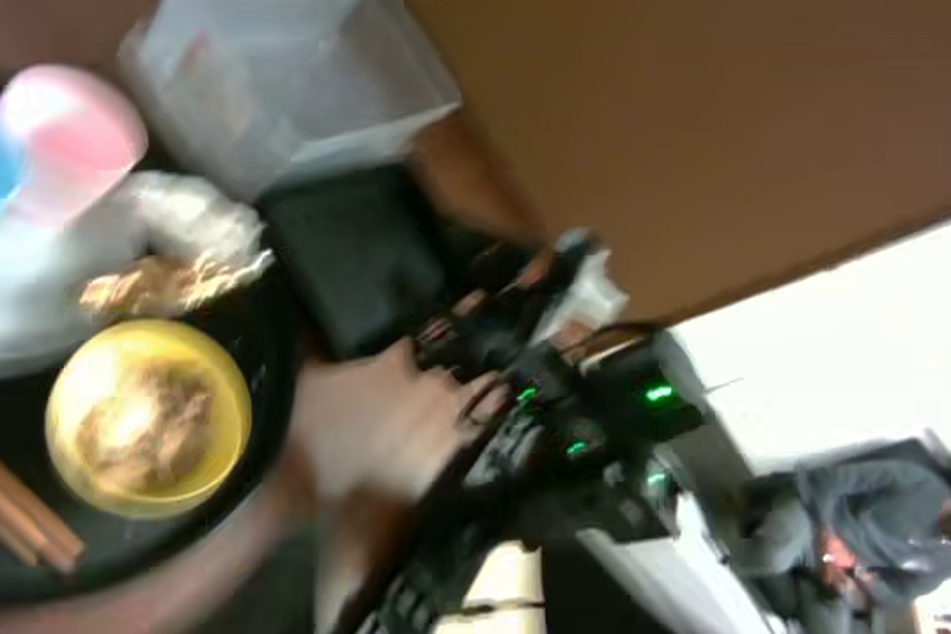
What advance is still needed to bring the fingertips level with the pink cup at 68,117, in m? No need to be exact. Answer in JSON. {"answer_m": 0.31}
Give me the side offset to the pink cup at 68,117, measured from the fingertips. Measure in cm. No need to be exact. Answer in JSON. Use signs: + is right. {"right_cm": -23}
